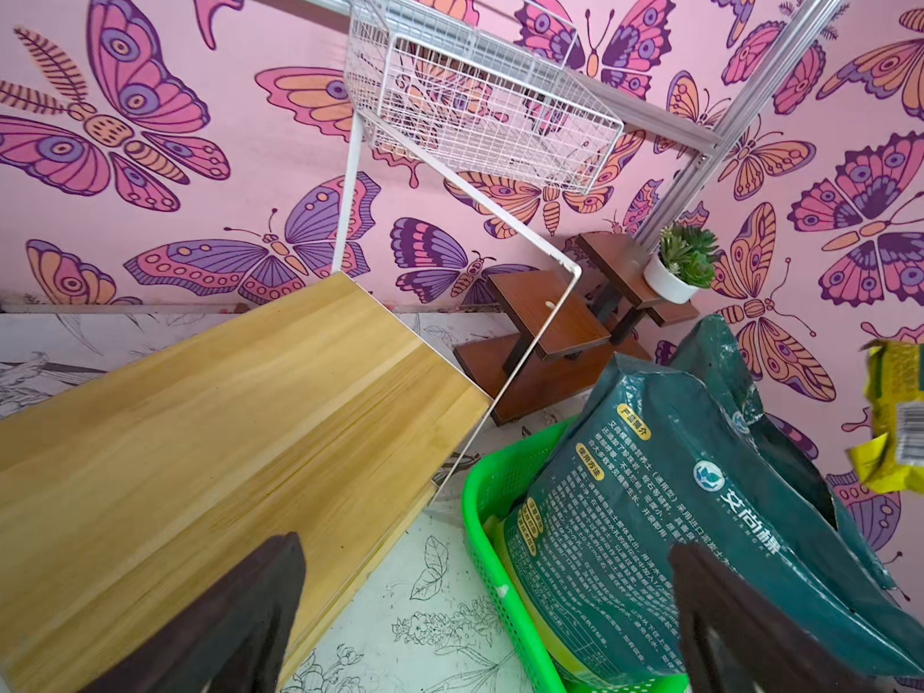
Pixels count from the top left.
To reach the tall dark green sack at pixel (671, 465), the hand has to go right.
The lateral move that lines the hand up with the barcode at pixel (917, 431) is 26.7 centimetres right.
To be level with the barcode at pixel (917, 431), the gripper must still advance 12.8 centimetres.
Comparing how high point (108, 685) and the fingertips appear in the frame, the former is lower.
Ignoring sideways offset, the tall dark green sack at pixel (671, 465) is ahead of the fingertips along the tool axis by 14.8 centimetres.
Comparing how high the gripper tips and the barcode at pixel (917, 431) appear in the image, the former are lower.
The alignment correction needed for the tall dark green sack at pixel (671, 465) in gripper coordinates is 13.3 centimetres right and 11.3 centimetres down.
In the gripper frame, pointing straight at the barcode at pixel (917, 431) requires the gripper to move down.
